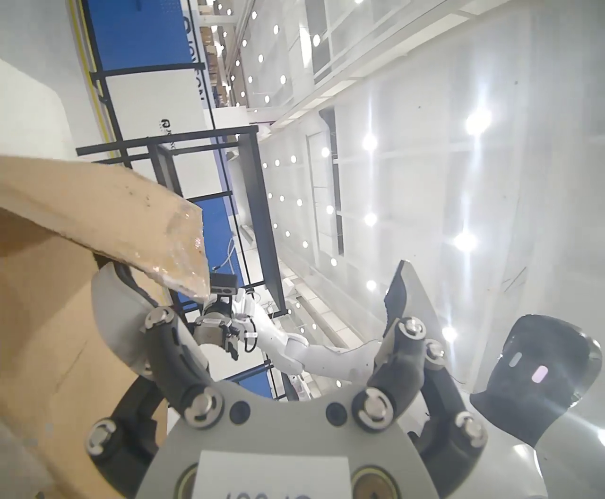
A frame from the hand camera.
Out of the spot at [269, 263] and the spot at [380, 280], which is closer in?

the spot at [269, 263]

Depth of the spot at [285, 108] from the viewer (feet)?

15.8ft

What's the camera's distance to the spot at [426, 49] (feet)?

10.4ft

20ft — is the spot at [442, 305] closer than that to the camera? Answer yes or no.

yes

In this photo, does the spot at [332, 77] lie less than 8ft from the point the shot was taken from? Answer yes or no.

no

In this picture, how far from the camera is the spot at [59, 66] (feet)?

5.1ft

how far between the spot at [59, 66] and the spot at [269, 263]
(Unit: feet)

7.7ft

